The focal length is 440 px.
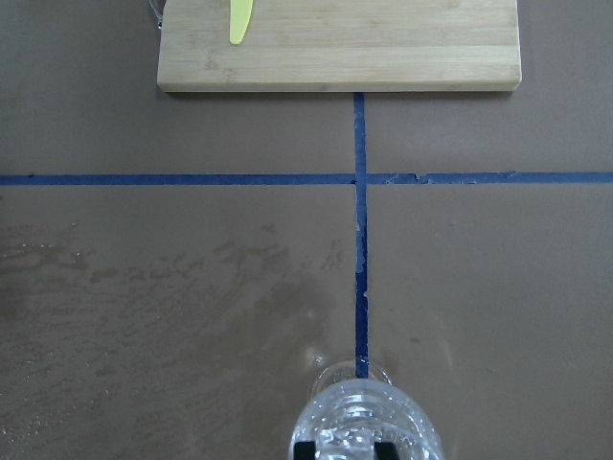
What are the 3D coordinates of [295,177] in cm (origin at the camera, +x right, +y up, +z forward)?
(-1.1, 4.6, 40.4)

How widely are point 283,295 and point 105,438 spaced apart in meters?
0.191

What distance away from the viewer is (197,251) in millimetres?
397

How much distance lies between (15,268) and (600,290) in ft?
1.686

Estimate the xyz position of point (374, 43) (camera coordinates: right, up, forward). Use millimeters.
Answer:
(61, 168, 403)

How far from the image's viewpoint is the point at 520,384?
36.3 cm

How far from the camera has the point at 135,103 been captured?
424 millimetres

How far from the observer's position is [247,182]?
0.405m

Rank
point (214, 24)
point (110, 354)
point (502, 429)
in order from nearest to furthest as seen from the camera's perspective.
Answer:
point (502, 429), point (110, 354), point (214, 24)

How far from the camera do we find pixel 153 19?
0.439m

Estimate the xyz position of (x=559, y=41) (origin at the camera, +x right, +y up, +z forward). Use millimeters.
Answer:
(236, 175, 412)

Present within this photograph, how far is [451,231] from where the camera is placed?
0.387 meters

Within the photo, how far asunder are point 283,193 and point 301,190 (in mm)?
17

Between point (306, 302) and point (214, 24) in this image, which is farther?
point (214, 24)

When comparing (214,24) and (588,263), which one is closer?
(588,263)

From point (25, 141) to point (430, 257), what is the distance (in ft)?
1.296

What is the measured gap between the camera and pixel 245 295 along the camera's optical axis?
15.27 inches

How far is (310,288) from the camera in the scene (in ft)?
1.265

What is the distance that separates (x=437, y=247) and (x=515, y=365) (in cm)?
11.5

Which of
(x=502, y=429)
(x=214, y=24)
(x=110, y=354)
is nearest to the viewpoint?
(x=502, y=429)

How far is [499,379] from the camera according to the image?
1.196 feet

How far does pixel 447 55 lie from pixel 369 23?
3.04 inches

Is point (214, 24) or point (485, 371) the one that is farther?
point (214, 24)
